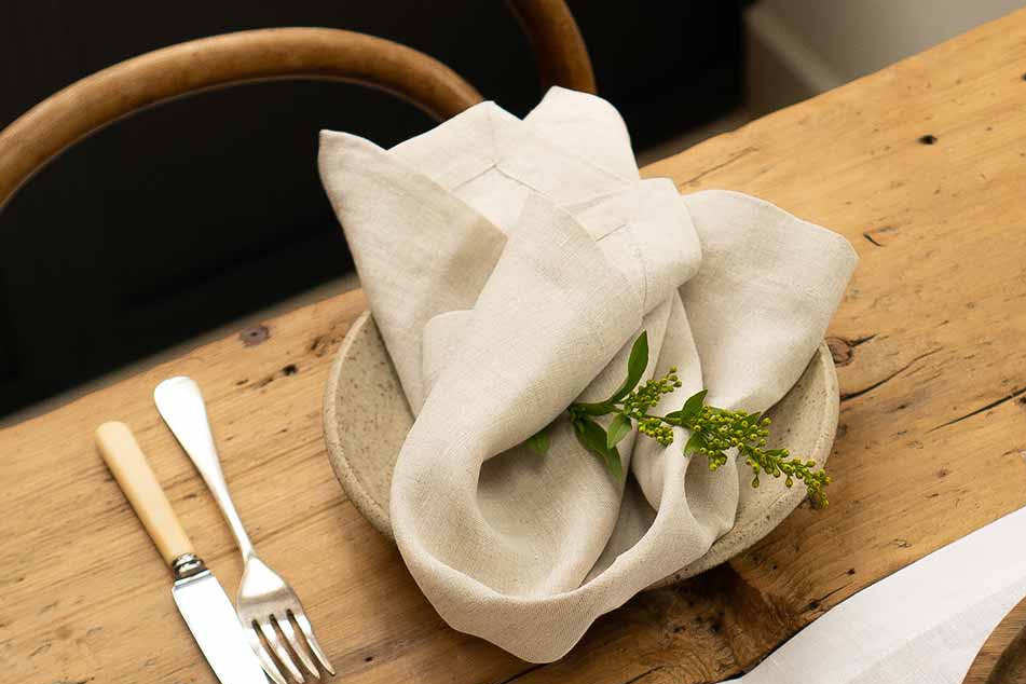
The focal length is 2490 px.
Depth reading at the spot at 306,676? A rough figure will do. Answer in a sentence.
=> Looking through the camera, the spot at 306,676 is about 102 centimeters away.
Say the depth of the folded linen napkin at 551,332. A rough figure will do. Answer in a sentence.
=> The camera sees the folded linen napkin at 551,332 at a depth of 102 centimeters.
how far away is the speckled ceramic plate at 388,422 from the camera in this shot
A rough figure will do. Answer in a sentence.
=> From the lens, the speckled ceramic plate at 388,422 is about 107 centimeters away.
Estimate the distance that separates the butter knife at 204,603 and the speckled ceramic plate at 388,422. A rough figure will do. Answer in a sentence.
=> The distance from the butter knife at 204,603 to the speckled ceramic plate at 388,422 is 11 centimeters.
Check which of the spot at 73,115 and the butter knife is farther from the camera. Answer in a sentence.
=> Depth comparison of the spot at 73,115 and the butter knife: the farther is the spot at 73,115.
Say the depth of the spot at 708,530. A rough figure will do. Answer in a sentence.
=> The spot at 708,530 is at a depth of 100 centimeters.
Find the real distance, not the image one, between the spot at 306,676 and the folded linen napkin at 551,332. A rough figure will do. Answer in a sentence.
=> Between the spot at 306,676 and the folded linen napkin at 551,332, the distance is 17 centimeters.
